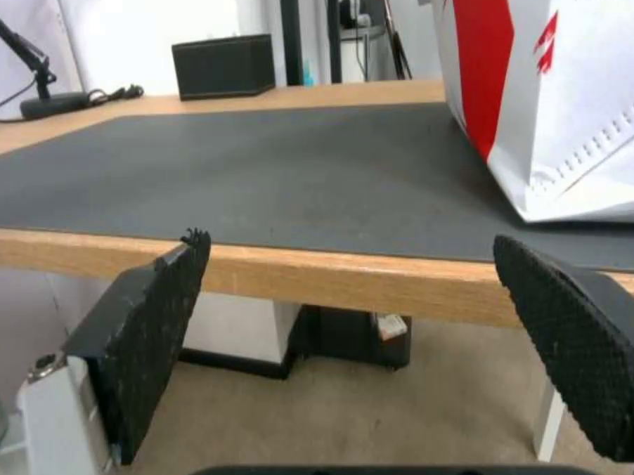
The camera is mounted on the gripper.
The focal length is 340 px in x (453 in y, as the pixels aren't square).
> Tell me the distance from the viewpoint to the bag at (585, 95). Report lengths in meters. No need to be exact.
approx. 0.20 m
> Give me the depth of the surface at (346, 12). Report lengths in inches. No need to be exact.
approx. 81 in
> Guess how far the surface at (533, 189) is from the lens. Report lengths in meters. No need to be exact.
approx. 0.22 m
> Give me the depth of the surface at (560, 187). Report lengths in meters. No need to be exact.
approx. 0.21 m
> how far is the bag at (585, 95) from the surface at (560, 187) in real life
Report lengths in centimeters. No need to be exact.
approx. 4 cm
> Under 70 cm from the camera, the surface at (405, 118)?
yes
